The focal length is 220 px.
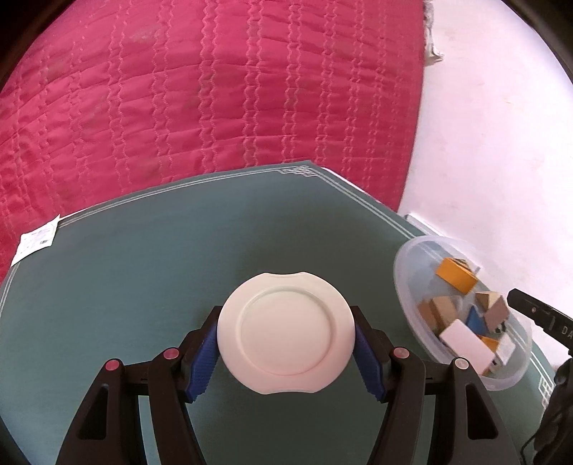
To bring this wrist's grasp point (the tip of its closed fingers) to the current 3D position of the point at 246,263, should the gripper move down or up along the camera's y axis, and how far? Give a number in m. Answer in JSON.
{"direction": "up", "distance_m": 0.021}

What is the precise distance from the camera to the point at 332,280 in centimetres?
22.6

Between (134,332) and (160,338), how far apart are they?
0.029 m

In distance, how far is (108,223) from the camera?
0.282m

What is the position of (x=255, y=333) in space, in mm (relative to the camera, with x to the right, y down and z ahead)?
(-13, 36, 91)

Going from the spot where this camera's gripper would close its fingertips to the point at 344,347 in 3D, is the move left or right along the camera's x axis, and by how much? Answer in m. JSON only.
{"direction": "right", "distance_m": 0.026}

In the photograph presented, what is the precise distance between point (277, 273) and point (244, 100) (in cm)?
40.2

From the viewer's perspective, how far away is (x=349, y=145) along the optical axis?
0.583 meters

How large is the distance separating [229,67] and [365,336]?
514 millimetres

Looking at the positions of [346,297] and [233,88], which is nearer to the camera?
[346,297]

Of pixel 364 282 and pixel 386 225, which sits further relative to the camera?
pixel 386 225

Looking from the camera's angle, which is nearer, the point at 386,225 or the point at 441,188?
the point at 386,225

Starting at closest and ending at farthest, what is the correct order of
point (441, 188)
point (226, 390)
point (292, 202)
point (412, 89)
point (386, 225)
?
point (226, 390) → point (386, 225) → point (292, 202) → point (412, 89) → point (441, 188)

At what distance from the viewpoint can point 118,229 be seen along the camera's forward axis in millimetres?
270

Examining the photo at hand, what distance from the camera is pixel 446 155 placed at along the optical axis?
61.9 centimetres

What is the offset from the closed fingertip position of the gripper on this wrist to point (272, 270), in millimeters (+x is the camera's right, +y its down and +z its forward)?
(-15, -14, 100)

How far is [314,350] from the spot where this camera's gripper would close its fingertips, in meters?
0.045

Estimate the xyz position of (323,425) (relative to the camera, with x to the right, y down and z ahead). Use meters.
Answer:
(0.025, 0.118, 0.112)

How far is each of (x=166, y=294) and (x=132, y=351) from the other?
7.0cm

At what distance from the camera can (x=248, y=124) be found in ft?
1.427

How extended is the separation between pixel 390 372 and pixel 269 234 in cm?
23.5

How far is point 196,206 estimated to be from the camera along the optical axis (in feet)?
1.084

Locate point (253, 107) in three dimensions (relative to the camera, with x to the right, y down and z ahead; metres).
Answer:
(-0.075, -0.324, 0.415)

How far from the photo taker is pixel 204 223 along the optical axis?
294mm

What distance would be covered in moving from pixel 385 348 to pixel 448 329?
5.03 inches

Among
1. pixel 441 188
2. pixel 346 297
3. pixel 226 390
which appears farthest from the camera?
pixel 441 188

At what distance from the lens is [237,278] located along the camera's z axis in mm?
218
